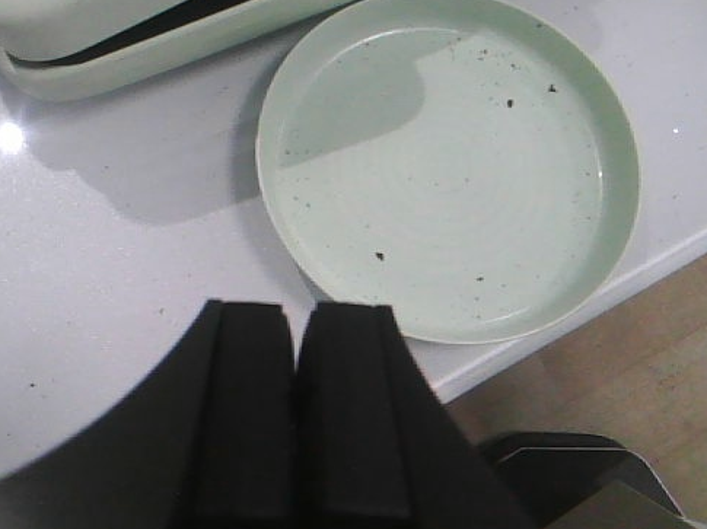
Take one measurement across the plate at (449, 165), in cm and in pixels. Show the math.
Actual size ≈ 18.7 cm
Edge pixels: (274, 76), (621, 252)
Apparent size = √((621 - 274)² + (252 - 76)²) = 389 px
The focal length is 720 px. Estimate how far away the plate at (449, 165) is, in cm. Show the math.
Depth = focal length × actual size / apparent size = 720 × 18.7 / 389 = 34.6 cm
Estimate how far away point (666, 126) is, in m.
0.385
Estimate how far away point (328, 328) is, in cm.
10.4
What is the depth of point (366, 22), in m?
0.384
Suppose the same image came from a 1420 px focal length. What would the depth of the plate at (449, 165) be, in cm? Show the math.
Depth = focal length × actual size / apparent size = 1420 × 18.7 / 389 = 68.3 cm
